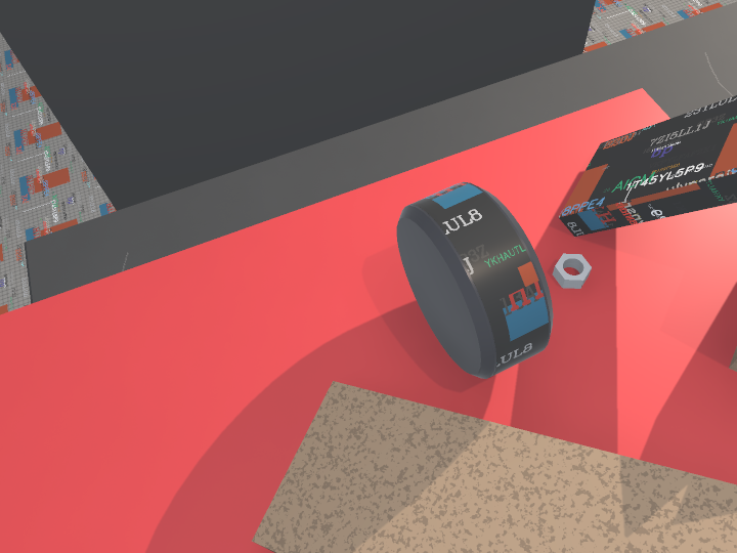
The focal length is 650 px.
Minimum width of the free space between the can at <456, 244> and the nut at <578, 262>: 37 mm
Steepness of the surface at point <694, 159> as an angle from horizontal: 47 deg
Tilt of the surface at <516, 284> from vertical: 52 deg
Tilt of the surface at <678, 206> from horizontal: 90 deg
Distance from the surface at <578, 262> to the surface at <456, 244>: 111 mm
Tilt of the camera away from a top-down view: 33 deg
